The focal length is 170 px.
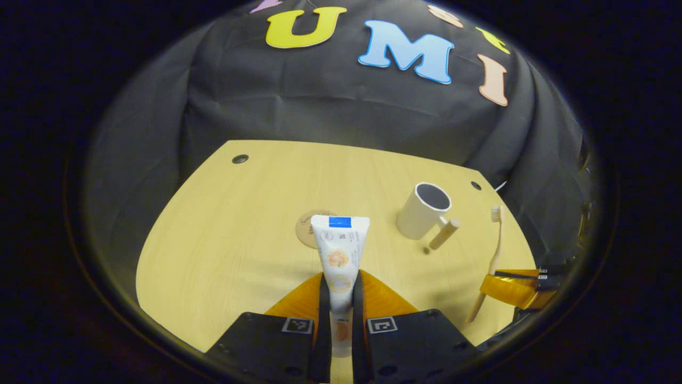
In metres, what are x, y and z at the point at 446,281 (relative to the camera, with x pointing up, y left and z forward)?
(-0.190, -0.205, 0.250)

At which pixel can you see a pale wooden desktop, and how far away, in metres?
(224, 240), 0.255 metres

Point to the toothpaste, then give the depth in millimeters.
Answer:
(339,256), 104 millimeters

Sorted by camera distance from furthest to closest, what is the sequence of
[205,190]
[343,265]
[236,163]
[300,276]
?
[236,163] > [205,190] > [300,276] > [343,265]

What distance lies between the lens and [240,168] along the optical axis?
1.445 ft

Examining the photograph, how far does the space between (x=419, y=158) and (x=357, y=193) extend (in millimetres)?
427

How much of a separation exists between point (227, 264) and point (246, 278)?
4.6 centimetres

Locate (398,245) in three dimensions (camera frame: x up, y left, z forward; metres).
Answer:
(-0.109, -0.111, 0.314)

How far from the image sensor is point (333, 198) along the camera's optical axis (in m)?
0.393

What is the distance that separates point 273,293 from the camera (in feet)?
0.670

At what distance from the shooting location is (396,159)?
62.6 centimetres

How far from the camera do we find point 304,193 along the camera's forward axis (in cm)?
39.3

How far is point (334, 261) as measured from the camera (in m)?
0.104

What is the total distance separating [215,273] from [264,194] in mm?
230

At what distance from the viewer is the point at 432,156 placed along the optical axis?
0.794 meters

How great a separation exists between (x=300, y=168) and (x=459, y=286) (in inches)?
20.75

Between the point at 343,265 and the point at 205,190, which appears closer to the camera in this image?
the point at 343,265

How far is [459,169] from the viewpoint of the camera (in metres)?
0.680

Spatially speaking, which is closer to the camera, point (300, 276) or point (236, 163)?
point (300, 276)
